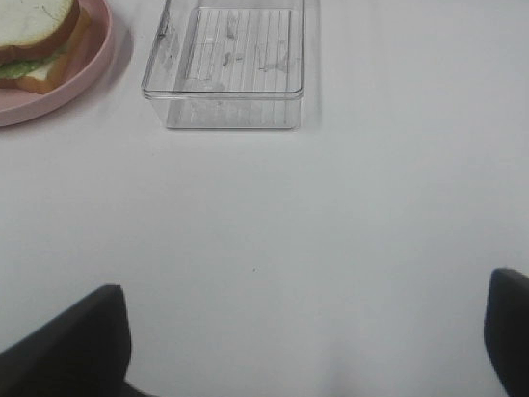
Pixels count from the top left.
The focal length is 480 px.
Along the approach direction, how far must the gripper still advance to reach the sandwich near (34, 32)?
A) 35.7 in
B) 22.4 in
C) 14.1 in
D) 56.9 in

C) 14.1 in

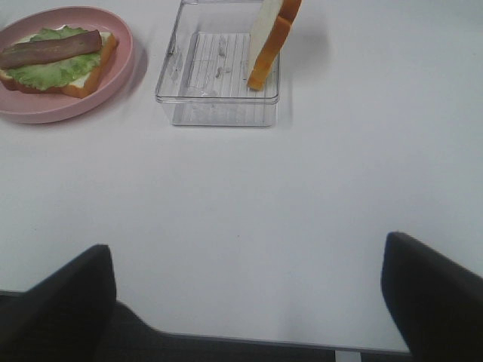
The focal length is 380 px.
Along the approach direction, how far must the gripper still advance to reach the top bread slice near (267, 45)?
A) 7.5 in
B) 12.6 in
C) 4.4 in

B) 12.6 in

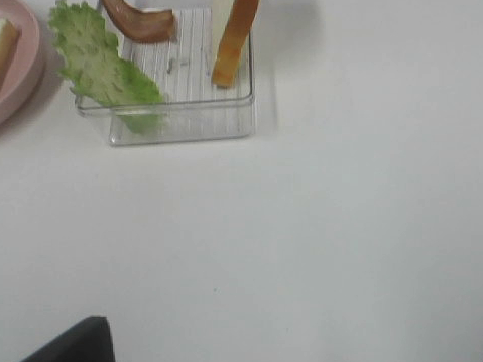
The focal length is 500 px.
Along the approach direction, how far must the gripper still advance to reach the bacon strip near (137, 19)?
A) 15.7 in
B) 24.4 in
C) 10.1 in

A) 15.7 in

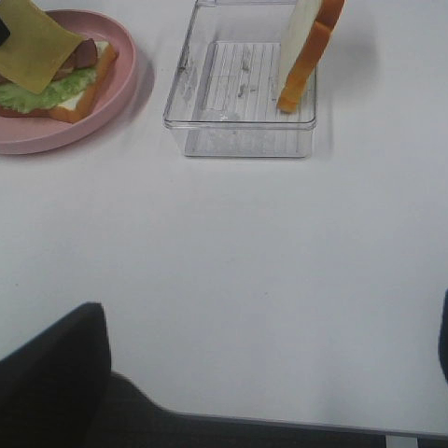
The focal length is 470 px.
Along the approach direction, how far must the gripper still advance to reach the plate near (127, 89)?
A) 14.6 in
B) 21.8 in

A) 14.6 in

